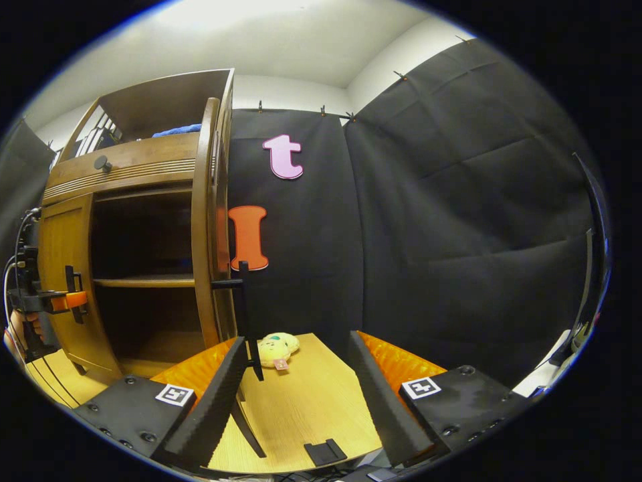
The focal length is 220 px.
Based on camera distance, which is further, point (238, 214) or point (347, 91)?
point (347, 91)

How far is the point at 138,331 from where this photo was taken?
516 millimetres

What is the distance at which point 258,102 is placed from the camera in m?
1.14

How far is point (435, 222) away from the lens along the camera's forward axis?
2.471 feet

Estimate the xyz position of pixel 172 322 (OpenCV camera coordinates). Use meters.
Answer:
(-0.524, 0.336, 0.583)

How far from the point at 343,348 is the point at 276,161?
3.993ft

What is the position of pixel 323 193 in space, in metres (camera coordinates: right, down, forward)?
(0.017, -0.288, 1.130)

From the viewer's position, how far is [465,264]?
24.74 inches

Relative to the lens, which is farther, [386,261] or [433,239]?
[386,261]

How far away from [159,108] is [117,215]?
1.779ft

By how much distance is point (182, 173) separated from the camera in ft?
1.21

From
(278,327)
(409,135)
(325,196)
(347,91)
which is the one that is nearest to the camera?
(409,135)

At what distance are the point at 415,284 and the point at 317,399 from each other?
2.031 feet

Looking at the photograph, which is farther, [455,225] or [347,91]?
[347,91]

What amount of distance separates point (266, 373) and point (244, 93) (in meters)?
2.71

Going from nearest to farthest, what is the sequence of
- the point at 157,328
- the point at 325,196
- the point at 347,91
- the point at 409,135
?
the point at 157,328
the point at 409,135
the point at 325,196
the point at 347,91

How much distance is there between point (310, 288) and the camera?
1.05 m

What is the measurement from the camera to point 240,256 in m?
0.97

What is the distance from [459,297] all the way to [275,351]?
70.0 cm

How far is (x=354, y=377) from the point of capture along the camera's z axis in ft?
1.80

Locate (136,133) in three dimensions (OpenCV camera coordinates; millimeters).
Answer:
(-851, -610, 607)

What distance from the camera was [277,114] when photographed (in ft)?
3.68

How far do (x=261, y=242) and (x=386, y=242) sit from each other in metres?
0.60
